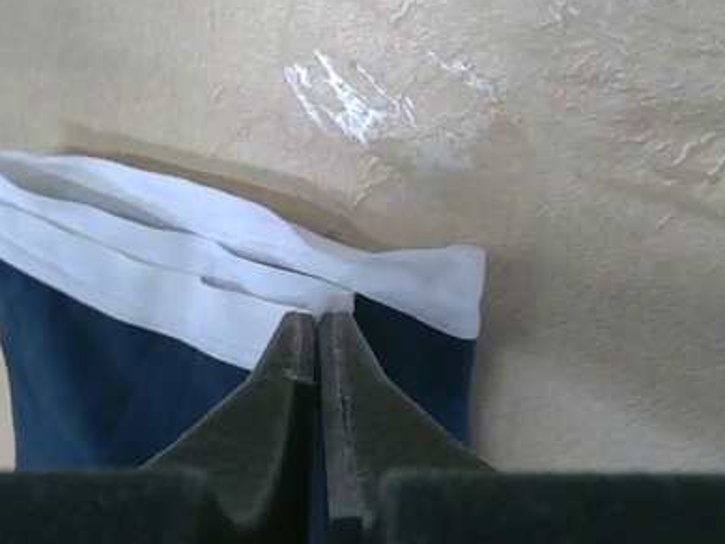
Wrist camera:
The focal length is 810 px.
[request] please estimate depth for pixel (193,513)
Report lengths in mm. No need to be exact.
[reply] 37 mm
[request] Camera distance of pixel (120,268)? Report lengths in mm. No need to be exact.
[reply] 206 mm
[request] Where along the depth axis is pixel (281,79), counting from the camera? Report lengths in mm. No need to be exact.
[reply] 173 mm
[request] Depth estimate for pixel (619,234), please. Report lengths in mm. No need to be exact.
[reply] 147 mm
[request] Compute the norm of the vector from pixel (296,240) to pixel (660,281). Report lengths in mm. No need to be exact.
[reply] 75 mm
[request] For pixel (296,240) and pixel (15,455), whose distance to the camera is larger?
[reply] pixel (15,455)
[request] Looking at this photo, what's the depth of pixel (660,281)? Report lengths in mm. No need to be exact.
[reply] 146 mm
